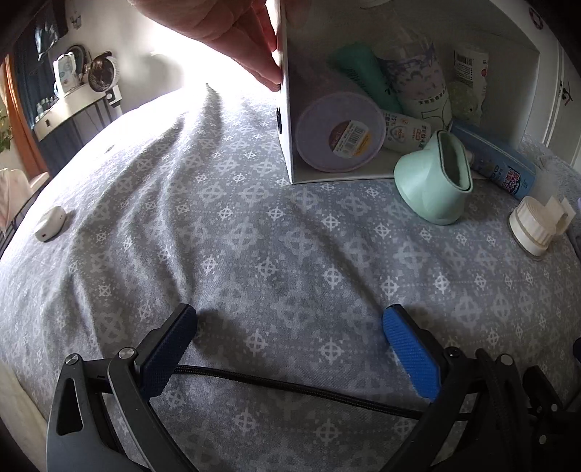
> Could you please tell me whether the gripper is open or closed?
It is open.
> How far is point <221, 189> from the purple tub at <339, 133>? Round it. Use a full sentence.
A string stretched from point <221, 189> to the purple tub at <339, 133> would measure 10 cm.
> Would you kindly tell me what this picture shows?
A black gripper is held over a grey patterned cloth, with a hand near an open white box of assorted containers lying on its side and a few items on the cloth nearby.
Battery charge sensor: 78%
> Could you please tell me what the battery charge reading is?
The battery charge reading is 78%.
> how far past point <371, 75> is point <123, 106>, depth-wise
Round it. Use a full sentence.
Subtracting the depth of point <371, 75> from that of point <123, 106> gives 80 cm.
> Does the camera see point <221, 189> at a greater distance than point <174, 141>?
no
> Figure out whether the purple tub at <339, 133> or point <311, 265> is nearer the camera. Use a full sentence.
Between the purple tub at <339, 133> and point <311, 265>, the nearer to the camera turns out to be point <311, 265>.
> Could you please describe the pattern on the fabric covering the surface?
The fabric has a repeating pattern of small, pale, snowflake-like motifs.
